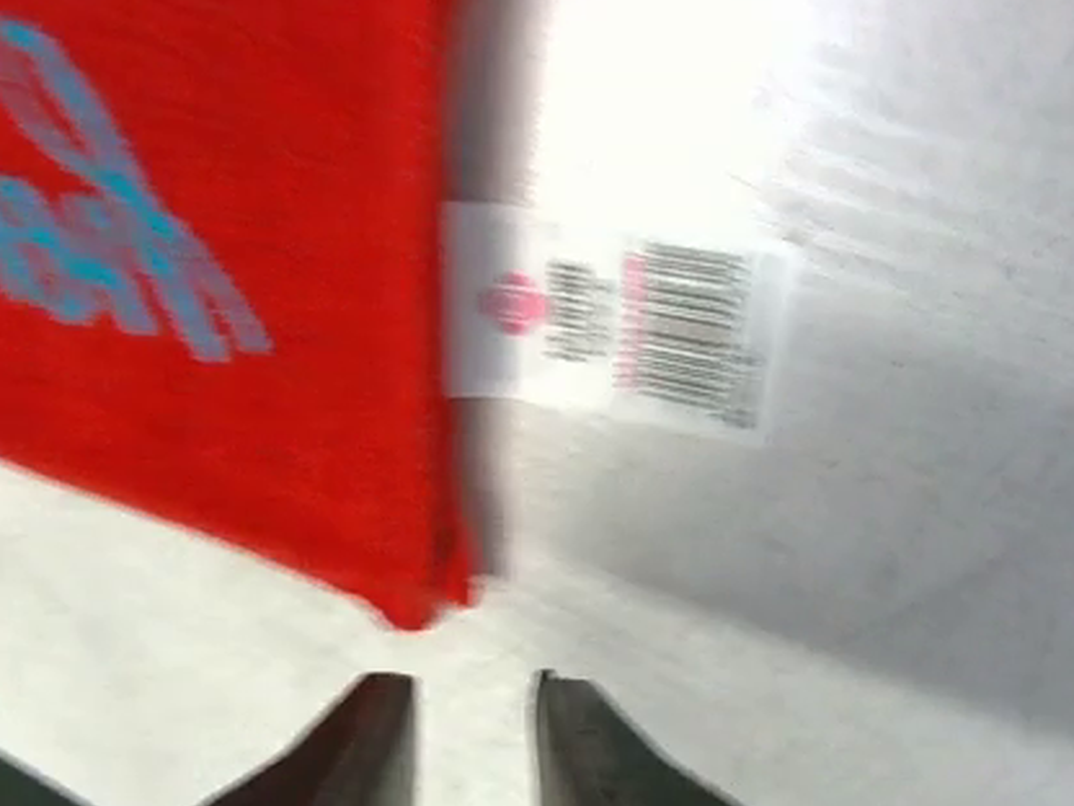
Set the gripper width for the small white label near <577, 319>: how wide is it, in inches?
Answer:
1.0 inches
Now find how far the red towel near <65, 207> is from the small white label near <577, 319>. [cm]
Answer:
9.4 centimetres
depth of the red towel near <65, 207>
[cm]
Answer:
17.6 centimetres
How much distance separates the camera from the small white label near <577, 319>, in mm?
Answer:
148 millimetres
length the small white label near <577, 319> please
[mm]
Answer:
50 millimetres
